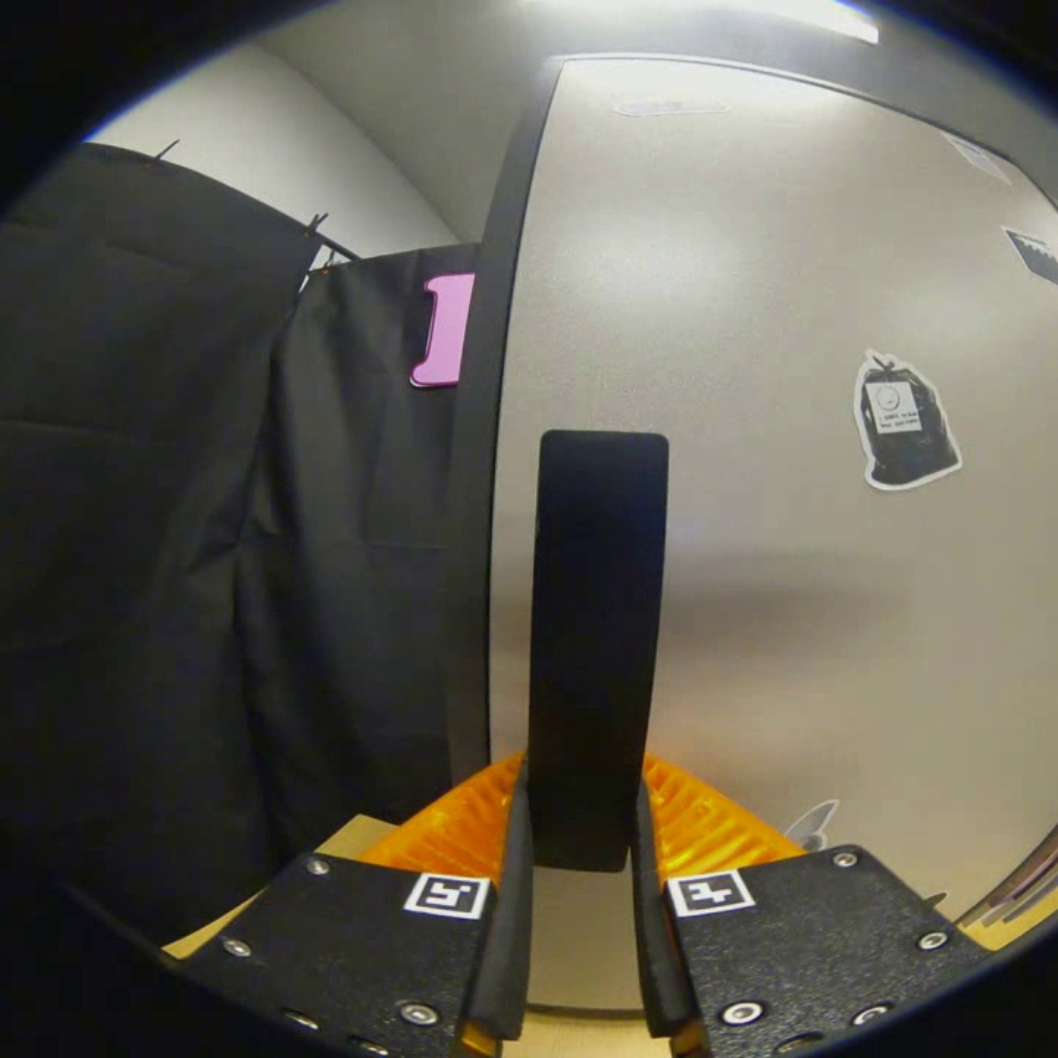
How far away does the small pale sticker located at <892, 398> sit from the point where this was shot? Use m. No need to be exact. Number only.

0.14

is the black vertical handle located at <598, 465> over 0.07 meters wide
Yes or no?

no

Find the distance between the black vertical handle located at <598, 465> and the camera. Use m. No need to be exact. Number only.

0.11

